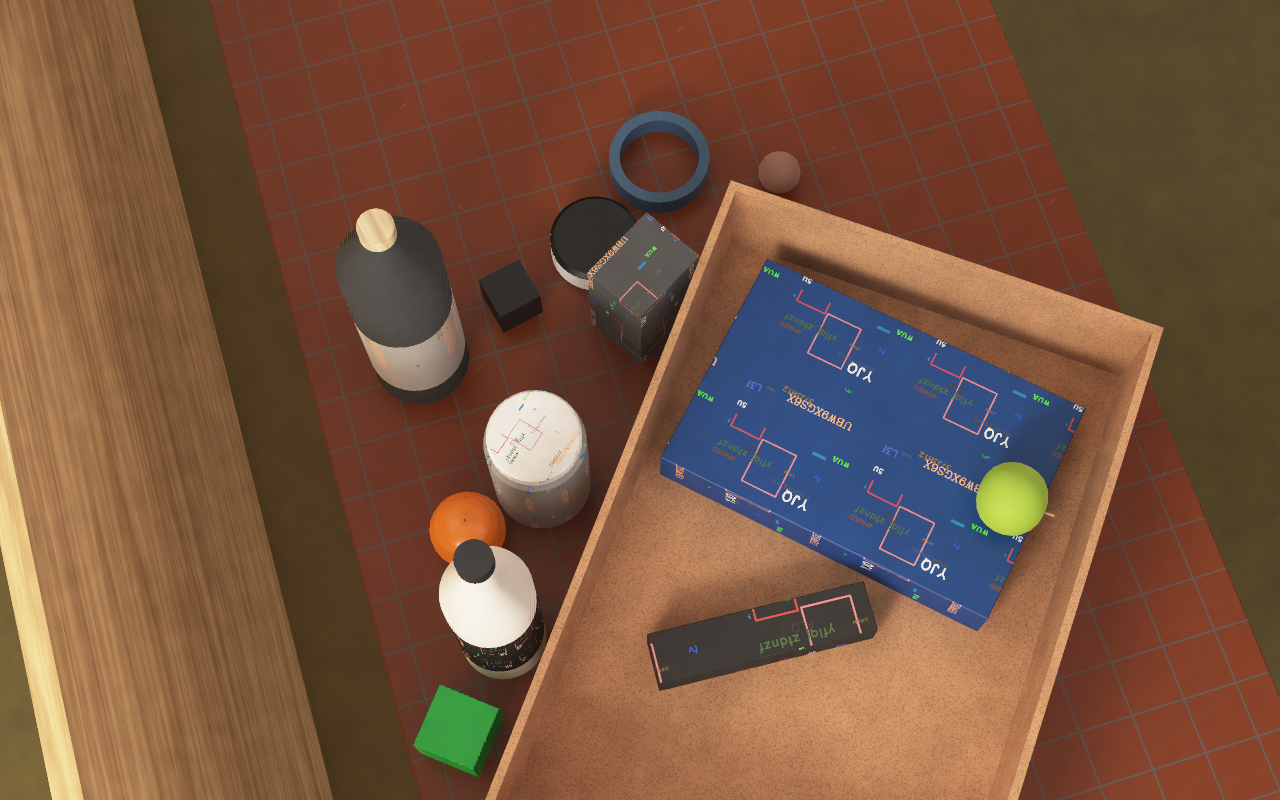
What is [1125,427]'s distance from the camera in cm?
158.4

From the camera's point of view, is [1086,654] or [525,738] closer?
[525,738]

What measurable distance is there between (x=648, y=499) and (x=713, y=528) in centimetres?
6.5

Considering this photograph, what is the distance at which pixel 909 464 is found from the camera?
163.8 centimetres

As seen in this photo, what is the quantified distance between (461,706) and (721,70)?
26.67 inches

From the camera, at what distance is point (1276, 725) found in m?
1.623

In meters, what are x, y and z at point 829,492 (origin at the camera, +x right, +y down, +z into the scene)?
(0.167, 0.081, 1.631)

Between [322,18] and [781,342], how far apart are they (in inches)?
22.77

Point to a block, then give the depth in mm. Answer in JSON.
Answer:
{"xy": [511, 296], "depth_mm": 1708}

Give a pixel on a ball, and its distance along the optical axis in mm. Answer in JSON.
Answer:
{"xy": [779, 172], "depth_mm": 1750}

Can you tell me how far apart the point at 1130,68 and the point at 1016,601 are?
4.534 ft

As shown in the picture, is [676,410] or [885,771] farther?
[676,410]

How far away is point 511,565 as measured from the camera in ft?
4.770

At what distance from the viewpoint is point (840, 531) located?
1.620 meters

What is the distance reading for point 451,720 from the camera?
157.3 centimetres

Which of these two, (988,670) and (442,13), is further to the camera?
(442,13)

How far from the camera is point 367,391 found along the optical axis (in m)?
1.724

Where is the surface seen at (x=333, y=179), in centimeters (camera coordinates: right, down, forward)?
(-29.6, -21.3, 179.2)

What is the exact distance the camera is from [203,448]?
87.51 inches
